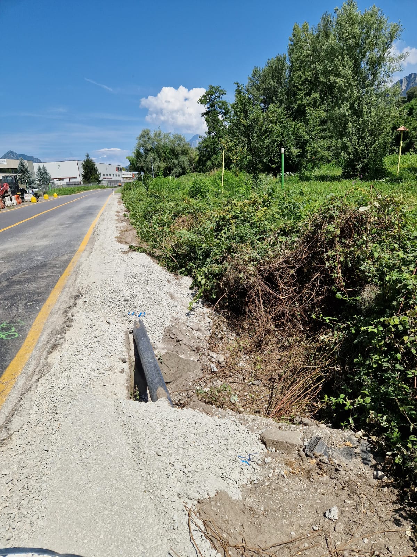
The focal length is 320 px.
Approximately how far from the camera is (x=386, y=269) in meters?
3.37

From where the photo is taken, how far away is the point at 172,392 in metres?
3.63

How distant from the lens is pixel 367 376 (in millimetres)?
2908

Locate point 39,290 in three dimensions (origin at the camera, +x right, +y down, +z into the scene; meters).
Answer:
(-2.68, 0.19, 5.16)

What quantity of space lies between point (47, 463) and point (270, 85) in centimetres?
4094

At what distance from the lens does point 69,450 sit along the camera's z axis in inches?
86.7

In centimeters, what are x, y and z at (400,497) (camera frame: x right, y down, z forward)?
(126, 143, 212)

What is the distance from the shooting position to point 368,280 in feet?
11.6

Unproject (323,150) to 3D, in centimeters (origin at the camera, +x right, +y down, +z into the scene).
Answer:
(923, -1024, 2609)

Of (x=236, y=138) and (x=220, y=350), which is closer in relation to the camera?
(x=220, y=350)

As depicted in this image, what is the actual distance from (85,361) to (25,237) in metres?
8.16

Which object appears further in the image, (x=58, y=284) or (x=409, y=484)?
(x=58, y=284)

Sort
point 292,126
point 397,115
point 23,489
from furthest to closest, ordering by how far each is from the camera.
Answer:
point 292,126 > point 397,115 > point 23,489

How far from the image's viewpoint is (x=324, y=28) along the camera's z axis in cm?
3195

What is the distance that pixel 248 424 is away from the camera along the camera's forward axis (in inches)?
111

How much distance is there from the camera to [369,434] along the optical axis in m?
2.61

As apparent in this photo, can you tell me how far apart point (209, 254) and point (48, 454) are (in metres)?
4.12

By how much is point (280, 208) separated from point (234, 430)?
449 cm

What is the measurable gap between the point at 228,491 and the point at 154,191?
15.9 metres

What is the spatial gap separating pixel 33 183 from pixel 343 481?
72.3 m

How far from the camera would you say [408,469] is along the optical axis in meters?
2.19

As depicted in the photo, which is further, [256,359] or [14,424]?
[256,359]

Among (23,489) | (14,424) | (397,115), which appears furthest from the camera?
(397,115)
